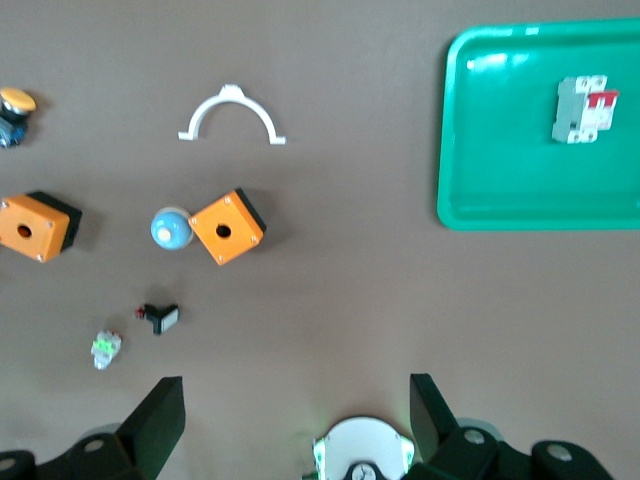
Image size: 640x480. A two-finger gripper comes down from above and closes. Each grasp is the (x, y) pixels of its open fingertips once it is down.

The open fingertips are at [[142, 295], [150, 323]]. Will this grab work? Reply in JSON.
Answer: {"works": true}

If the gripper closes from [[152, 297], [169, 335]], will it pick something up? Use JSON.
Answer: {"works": true}

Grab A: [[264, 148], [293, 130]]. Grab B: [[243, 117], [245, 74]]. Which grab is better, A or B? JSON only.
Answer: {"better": "B", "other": "off_balance"}

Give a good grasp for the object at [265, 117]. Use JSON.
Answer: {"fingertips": [[231, 77], [232, 109]]}

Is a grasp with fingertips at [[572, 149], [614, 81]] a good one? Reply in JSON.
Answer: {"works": true}

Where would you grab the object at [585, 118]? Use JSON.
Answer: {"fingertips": [[553, 106], [616, 112]]}

